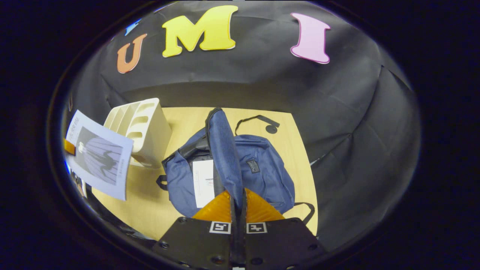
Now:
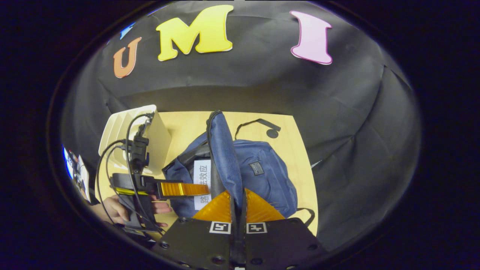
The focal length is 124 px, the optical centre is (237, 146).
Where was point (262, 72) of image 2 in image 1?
[263, 70]
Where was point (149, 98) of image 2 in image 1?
[151, 93]
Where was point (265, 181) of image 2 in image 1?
[265, 173]
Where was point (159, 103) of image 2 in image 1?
[160, 98]
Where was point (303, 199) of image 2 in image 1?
[301, 195]
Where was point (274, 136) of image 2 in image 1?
[273, 131]
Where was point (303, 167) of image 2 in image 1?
[302, 163]
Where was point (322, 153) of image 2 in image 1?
[320, 150]
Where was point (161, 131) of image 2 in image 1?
[162, 125]
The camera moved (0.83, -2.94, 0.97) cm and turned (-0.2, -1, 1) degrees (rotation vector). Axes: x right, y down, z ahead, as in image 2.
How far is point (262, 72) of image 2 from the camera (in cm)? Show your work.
In image 1: (263, 70)
Lens distortion: too large to triangulate
Depth ≈ 40.1 cm
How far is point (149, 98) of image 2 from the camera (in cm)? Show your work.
In image 1: (151, 93)
Lens distortion: too large to triangulate
Depth ≈ 53.5 cm
